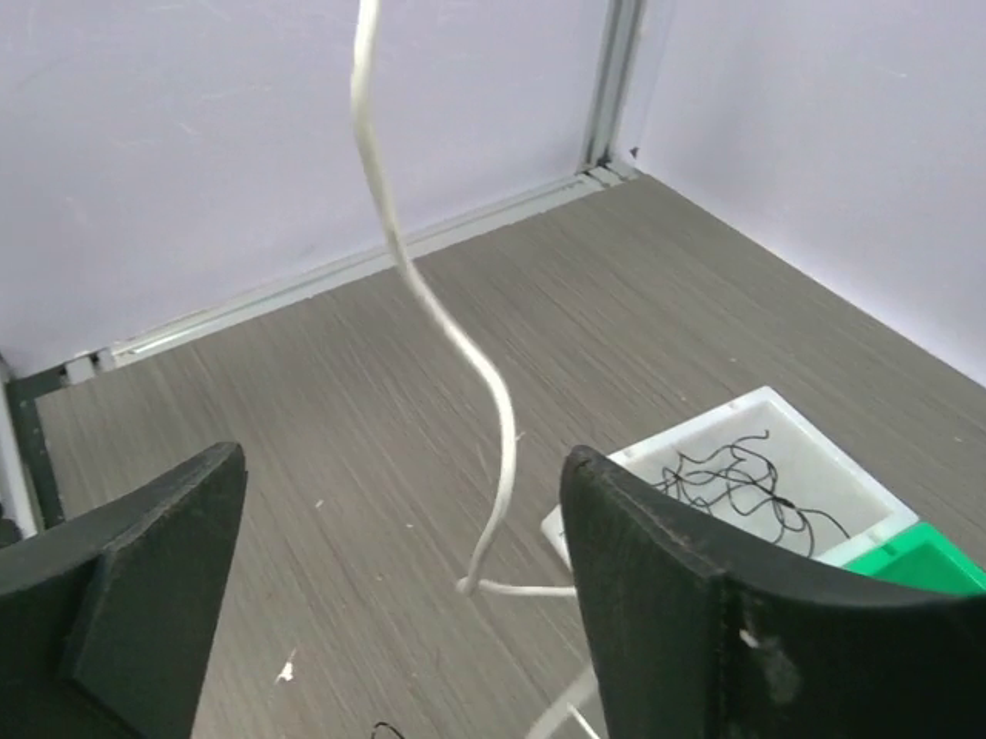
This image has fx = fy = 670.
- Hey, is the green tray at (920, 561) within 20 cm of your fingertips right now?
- No
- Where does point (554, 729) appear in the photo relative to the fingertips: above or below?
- Below
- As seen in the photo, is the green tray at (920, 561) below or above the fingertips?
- Below
